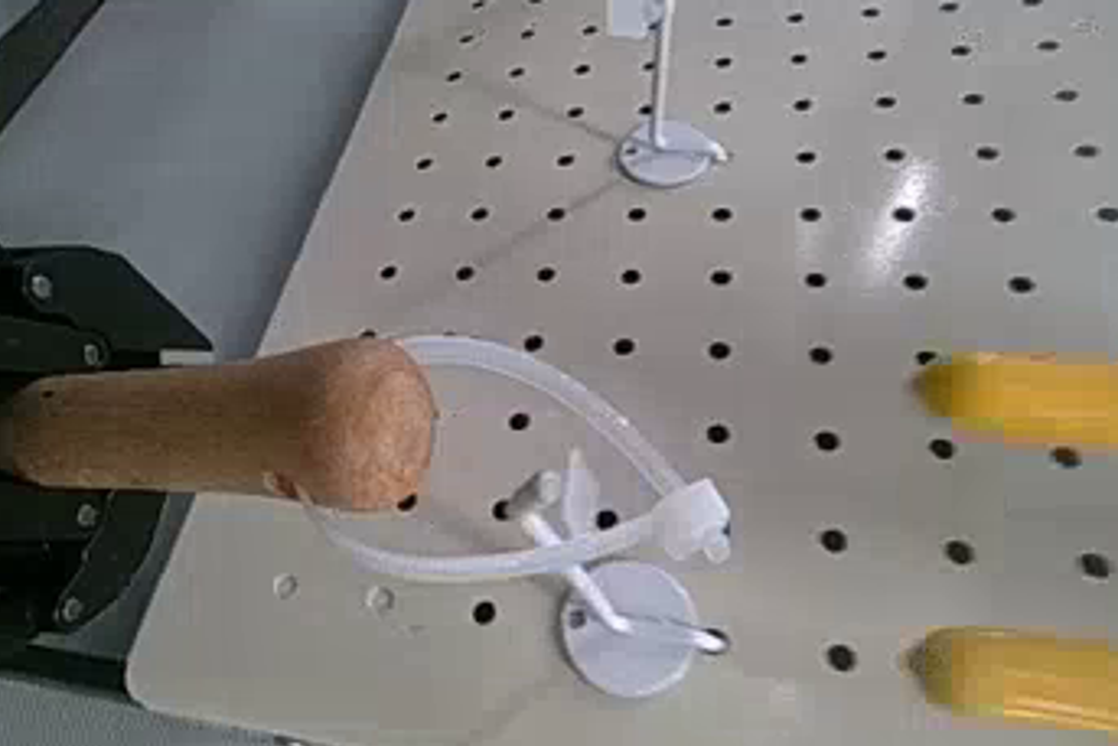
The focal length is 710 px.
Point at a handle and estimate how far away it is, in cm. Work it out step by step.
Position in the image: (1025, 675)
Opposite edges: (1045, 726), (1060, 639)
Size in pixels = √((1060 - 1045)² + (726 - 639)²) = 88 px
Physical size ≈ 1.1 cm
Depth = focal length × physical size / size in pixels = 710 × 1.1 / 88 = 8.9 cm
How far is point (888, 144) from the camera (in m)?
0.247
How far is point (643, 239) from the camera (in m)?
0.243
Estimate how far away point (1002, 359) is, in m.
0.094
